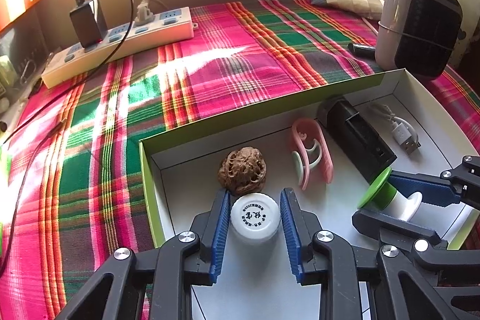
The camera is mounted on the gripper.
Operator: In the real world, how wide is the walnut located at (241, 174)?
A. 28 mm
B. 54 mm
Robot: A. 28 mm
Operator: How far into the scene is the walnut located at (241, 174), counting from the camera?
A. 116 mm
B. 12 mm
C. 55 mm
D. 26 mm
Robot: A. 116 mm
Operator: What's the camera's distance to the pink clip located at (306, 129)?
A. 40 mm
B. 285 mm
C. 148 mm
D. 77 mm
Robot: C. 148 mm
